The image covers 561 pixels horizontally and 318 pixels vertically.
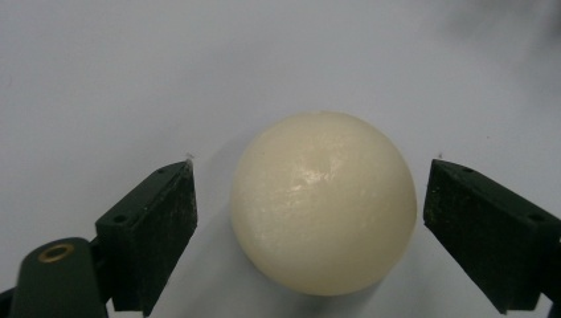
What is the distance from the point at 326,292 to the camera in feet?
0.307

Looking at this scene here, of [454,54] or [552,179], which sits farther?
[454,54]

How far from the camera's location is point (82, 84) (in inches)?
6.13

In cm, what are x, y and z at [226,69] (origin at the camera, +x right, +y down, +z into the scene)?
(-3.0, -5.0, 16.0)

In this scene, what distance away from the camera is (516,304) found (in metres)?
0.065

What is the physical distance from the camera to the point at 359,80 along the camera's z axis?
15.8 centimetres

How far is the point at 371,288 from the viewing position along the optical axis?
11.6 centimetres

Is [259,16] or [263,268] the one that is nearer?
[263,268]

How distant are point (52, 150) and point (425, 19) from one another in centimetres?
22.1

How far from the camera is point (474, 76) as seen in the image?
0.160 meters

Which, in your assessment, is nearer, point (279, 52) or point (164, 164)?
point (164, 164)

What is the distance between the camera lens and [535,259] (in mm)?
61

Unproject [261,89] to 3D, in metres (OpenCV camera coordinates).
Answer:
(-0.010, -0.038, 0.155)

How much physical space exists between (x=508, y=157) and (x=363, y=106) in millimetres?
74

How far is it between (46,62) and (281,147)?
0.153 metres

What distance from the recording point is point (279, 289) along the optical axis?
0.116 m

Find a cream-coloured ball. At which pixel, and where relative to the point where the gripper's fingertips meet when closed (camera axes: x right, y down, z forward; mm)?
(323, 202), offset (5, 7, -18)

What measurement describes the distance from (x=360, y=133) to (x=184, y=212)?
0.220 ft
